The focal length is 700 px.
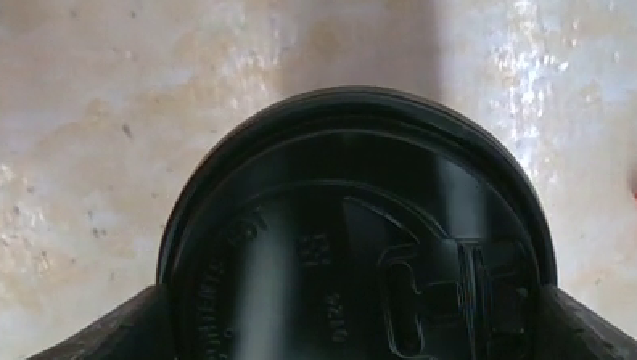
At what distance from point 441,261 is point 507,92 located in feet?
0.369

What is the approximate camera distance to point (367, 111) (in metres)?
0.138

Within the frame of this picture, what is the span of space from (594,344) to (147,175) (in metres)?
0.179

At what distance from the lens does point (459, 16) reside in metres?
0.222

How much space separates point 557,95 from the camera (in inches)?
8.95

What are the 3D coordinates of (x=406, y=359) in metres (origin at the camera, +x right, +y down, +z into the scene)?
(0.018, 0.036, 0.136)

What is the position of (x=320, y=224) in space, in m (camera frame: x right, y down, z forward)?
(0.001, 0.009, 0.135)

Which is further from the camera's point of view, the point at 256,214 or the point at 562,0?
the point at 562,0

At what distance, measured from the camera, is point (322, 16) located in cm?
22.6

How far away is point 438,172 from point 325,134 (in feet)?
0.075

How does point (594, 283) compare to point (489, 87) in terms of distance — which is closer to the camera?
point (489, 87)

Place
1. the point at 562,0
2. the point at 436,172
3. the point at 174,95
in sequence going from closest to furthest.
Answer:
the point at 436,172 → the point at 562,0 → the point at 174,95

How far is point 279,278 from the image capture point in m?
0.138

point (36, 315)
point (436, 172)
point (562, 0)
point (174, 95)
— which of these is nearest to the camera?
point (436, 172)

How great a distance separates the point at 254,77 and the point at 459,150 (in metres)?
0.115

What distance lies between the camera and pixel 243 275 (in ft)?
0.456

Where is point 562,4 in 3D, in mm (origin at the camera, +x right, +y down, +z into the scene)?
(78, -56, 218)

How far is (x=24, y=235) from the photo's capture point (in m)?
0.262

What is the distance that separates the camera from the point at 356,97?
0.460ft

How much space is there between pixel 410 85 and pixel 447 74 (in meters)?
0.013

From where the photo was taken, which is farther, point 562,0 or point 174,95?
point 174,95

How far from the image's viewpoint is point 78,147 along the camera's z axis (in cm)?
24.8

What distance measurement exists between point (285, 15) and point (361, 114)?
100mm
